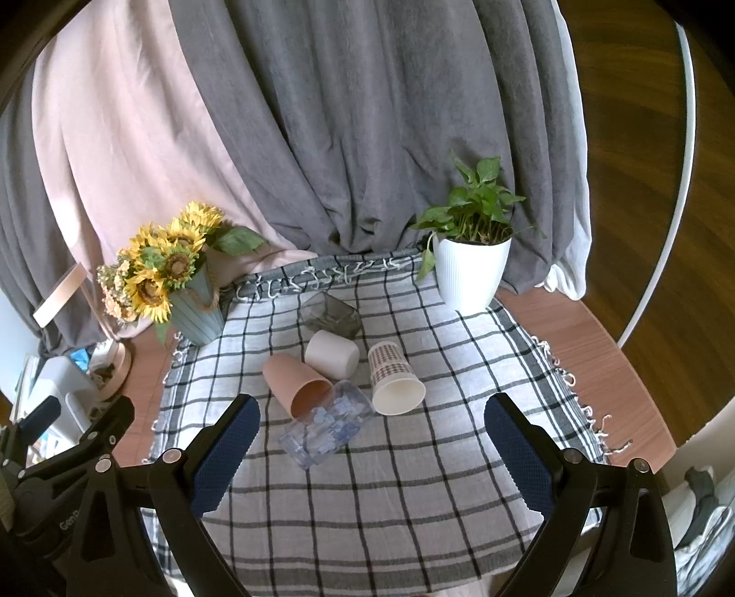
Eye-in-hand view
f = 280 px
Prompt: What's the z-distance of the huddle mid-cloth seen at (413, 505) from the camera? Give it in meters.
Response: 0.286

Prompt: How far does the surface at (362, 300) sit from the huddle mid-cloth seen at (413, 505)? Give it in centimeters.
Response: 39.8

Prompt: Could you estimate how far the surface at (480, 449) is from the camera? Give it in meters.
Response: 0.326

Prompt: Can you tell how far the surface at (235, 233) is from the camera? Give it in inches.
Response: 19.9

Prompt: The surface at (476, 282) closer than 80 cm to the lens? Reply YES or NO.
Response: YES

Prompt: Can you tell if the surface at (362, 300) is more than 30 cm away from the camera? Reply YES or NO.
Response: YES

